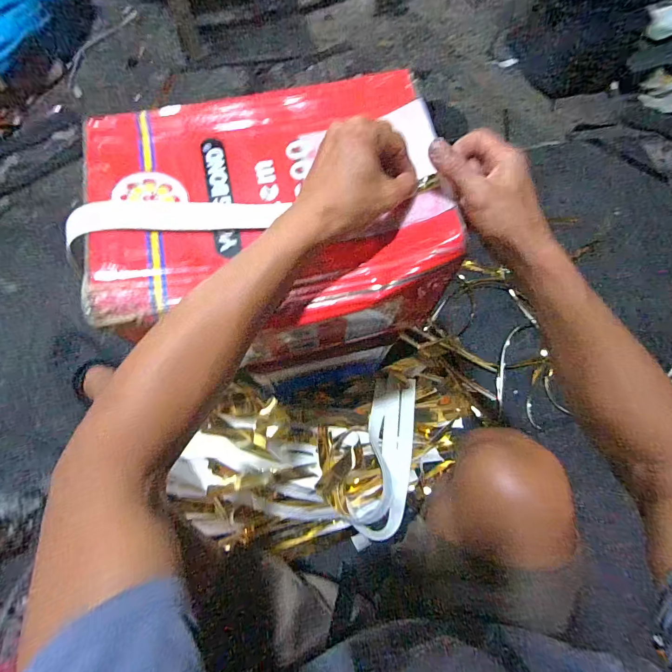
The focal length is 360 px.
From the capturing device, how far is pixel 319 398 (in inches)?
28.37

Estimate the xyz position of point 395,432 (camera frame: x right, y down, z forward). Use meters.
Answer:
(0.113, 0.183, 0.686)

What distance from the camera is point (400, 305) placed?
0.78 meters

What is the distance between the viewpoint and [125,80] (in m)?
1.01

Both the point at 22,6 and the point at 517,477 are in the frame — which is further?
the point at 22,6

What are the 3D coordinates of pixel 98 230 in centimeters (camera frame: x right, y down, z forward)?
(-21.6, -9.6, 33.0)

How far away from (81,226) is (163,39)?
3.503 feet

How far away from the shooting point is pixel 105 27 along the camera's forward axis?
1022 mm

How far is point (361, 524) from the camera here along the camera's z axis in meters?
0.63

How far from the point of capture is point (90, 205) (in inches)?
13.33

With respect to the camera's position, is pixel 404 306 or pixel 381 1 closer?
pixel 404 306

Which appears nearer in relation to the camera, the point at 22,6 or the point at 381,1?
the point at 22,6

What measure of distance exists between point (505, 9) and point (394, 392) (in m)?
1.11

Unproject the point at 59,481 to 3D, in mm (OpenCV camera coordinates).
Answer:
(-166, 88, 218)

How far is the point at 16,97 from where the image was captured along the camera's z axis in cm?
87.6

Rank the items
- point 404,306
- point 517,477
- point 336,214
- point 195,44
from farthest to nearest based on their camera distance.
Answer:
point 195,44, point 404,306, point 517,477, point 336,214

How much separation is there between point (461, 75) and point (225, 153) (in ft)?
3.17

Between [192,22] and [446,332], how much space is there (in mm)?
1036

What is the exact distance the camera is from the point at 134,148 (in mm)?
373

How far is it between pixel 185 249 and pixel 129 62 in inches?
41.16

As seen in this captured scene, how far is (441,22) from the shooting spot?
108.7 centimetres

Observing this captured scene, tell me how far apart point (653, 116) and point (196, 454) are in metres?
1.34

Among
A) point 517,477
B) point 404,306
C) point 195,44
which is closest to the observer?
point 517,477
